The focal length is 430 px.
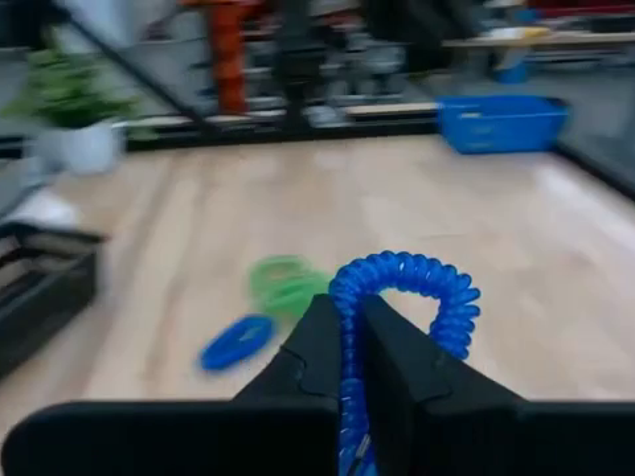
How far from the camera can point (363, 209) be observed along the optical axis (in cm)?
49.4

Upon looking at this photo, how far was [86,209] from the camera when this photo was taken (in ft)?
1.665

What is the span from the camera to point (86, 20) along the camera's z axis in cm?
57.9

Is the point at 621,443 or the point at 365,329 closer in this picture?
the point at 621,443

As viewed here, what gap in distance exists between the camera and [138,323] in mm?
339

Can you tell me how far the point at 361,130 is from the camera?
0.695m

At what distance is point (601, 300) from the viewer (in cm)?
35.2

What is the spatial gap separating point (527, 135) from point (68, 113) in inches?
24.55

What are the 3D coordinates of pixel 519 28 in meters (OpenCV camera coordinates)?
(1.013, -1.056, 2.172)

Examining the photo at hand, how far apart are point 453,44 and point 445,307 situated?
11.79 inches

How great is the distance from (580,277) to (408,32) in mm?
256

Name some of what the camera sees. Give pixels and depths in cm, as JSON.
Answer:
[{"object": "small green plant", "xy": [65, 91], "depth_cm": 52.2}]

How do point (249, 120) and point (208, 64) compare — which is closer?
point (249, 120)

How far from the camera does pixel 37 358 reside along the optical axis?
0.307 metres

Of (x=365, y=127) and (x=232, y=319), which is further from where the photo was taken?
(x=365, y=127)

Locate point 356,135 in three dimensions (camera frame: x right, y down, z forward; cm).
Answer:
(6.3, -16.7, 69.9)

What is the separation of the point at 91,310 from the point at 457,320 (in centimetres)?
33.3

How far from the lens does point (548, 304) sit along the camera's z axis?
0.350 metres
